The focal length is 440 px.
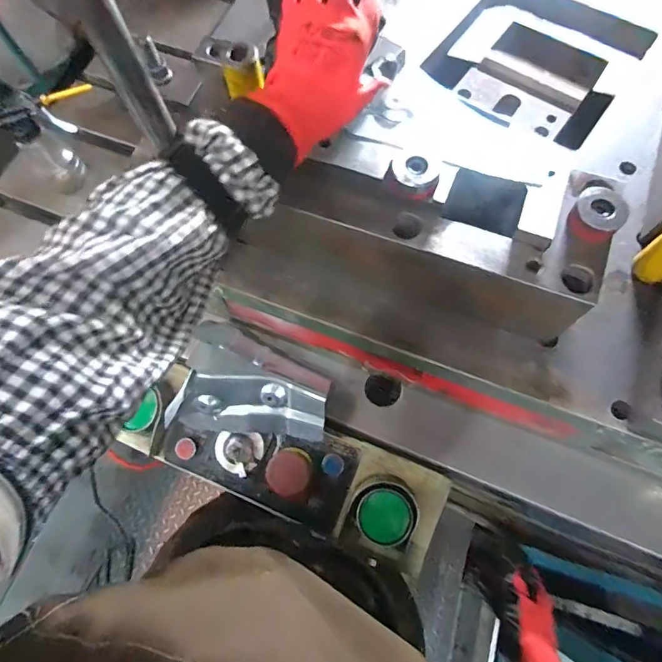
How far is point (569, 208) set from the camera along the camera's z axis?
40.6cm

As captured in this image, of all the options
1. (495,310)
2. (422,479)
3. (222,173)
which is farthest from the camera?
(422,479)

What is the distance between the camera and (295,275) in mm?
513

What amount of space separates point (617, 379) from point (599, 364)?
0.022 meters

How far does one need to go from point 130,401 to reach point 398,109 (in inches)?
14.15

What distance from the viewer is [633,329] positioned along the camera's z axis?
1.579 ft

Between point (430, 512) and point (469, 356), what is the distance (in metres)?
0.233

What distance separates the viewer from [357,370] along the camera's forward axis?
609 mm

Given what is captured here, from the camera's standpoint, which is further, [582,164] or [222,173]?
[582,164]

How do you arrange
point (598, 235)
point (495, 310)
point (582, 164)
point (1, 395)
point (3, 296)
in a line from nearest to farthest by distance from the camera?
point (1, 395) < point (3, 296) < point (598, 235) < point (495, 310) < point (582, 164)

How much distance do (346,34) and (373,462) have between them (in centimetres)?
48.6

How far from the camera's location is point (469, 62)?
696mm

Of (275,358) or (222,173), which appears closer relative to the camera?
(222,173)

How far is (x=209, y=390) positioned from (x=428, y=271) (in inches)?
12.28

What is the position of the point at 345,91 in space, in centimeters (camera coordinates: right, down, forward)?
(1.1, -18.9, 34.7)

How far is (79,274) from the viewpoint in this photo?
0.835 feet

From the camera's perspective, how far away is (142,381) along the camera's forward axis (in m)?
0.265

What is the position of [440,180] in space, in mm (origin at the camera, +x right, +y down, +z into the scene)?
(101, -139, 407)

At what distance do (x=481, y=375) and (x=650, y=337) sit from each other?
0.177 meters

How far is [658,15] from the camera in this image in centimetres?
67.4

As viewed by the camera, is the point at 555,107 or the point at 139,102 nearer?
the point at 139,102

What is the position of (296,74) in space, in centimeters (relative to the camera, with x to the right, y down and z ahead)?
(-2.6, -19.4, 33.5)

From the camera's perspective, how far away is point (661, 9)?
26.33 inches
